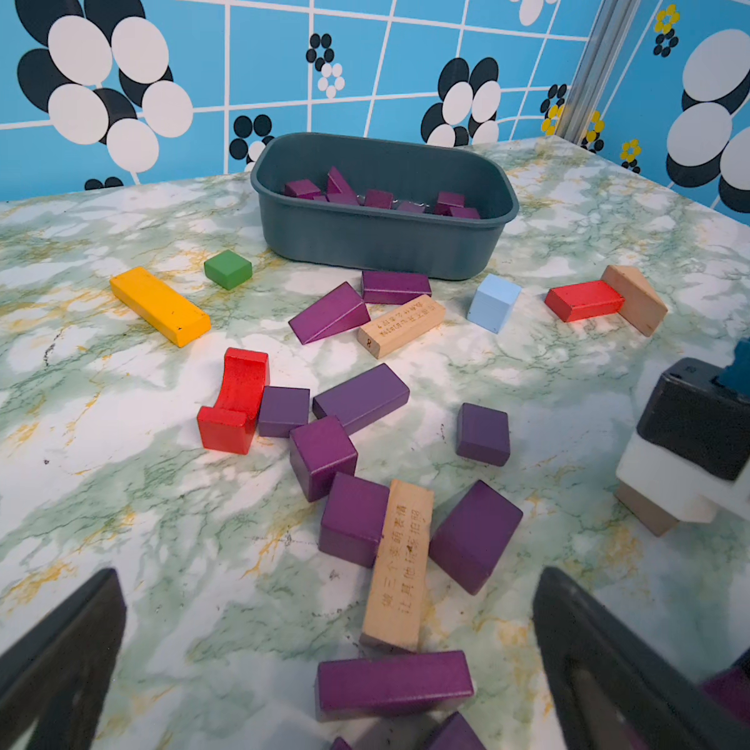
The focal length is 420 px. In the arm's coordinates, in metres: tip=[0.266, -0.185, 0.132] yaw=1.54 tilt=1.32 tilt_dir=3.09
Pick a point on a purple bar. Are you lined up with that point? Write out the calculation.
Purple bar: pixel (414, 683)
Where the gripper would land, going straight down: (301, 715)
Offset right in the image ≈ 0.043 m
Offset up in the image ≈ 0.004 m
Image right, in the arm's axes = (cos(yaw), sin(yaw)) = (cos(1.54), sin(1.54)) = (0.031, 1.000)
Image up, in the arm's axes = (-sin(yaw), cos(yaw)) = (-1.000, 0.031)
Move = offset right × image right + offset up × image up = 0.043 × (0.031, 1.000) + 0.004 × (-1.000, 0.031) = (-0.003, 0.043) m
Target = tip + move = (0.266, -0.185) + (-0.003, 0.043) = (0.263, -0.142) m
Length of the move = √((-0.003)² + 0.043²) = 0.043 m
Lined up (within 0.02 m)? 0.043 ≥ 0.02, so no
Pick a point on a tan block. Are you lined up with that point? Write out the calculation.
Tan block: pixel (397, 579)
Where the gripper would land, going straight down: (301, 715)
Offset right in the image ≈ 0.045 m
Offset up in the image ≈ 0.045 m
Image right, in the arm's axes = (cos(yaw), sin(yaw)) = (cos(1.54), sin(1.54)) = (0.031, 1.000)
Image up, in the arm's axes = (-sin(yaw), cos(yaw)) = (-1.000, 0.031)
Move = offset right × image right + offset up × image up = 0.045 × (0.031, 1.000) + 0.045 × (-1.000, 0.031) = (-0.044, 0.046) m
Target = tip + move = (0.266, -0.185) + (-0.044, 0.046) = (0.222, -0.139) m
Length of the move = √((-0.044)² + 0.046²) = 0.064 m
Lined up (within 0.02 m)? 0.064 ≥ 0.02, so no
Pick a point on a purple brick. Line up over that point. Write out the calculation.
Purple brick: pixel (469, 542)
Where the gripper would land, going straight down: (301, 715)
Offset right in the image ≈ 0.081 m
Offset up in the image ≈ 0.061 m
Image right, in the arm's axes = (cos(yaw), sin(yaw)) = (cos(1.54), sin(1.54)) = (0.031, 1.000)
Image up, in the arm's axes = (-sin(yaw), cos(yaw)) = (-1.000, 0.031)
Move = offset right × image right + offset up × image up = 0.081 × (0.031, 1.000) + 0.061 × (-1.000, 0.031) = (-0.058, 0.083) m
Target = tip + move = (0.266, -0.185) + (-0.058, 0.083) = (0.208, -0.102) m
Length of the move = √((-0.058)² + 0.083²) = 0.101 m
Lined up before the move (within 0.02 m)? 0.101 ≥ 0.02, so no
